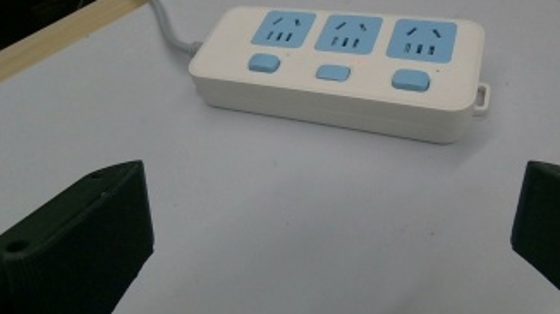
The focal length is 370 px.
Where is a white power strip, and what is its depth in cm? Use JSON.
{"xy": [373, 72], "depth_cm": 20.0}
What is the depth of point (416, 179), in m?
0.194
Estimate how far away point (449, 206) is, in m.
0.182
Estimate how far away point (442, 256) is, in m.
0.170
